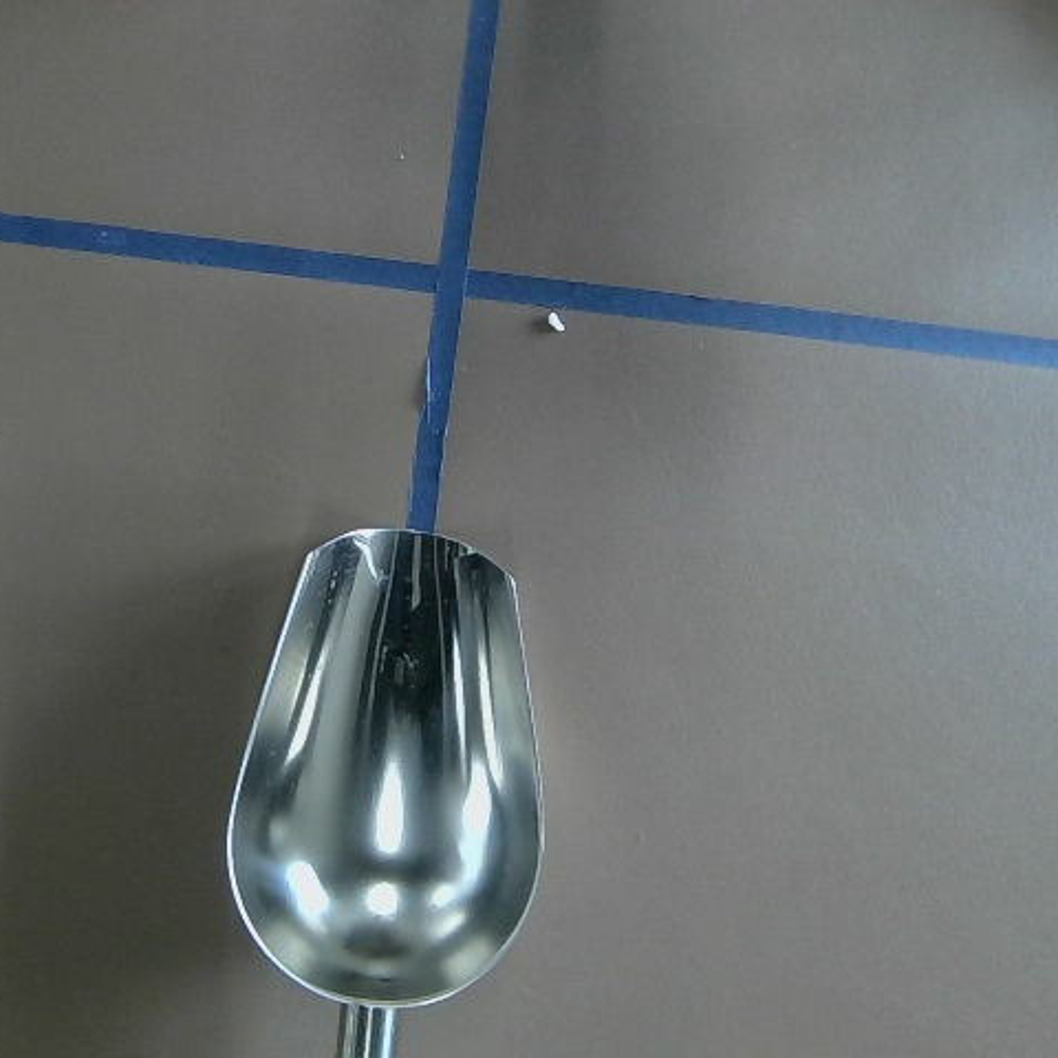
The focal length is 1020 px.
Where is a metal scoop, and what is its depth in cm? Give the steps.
Pixel: (386, 799)
Endpoints: (234, 793), (538, 793)
Size in pixels = 538 - 234 = 304 px
True size: about 9.8 cm
Depth = focal length * true size / size in pixels = 1020 * 9.8 / 304 = 32.9 cm
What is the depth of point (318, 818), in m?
0.326
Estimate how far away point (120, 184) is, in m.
0.360
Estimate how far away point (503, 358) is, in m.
0.359
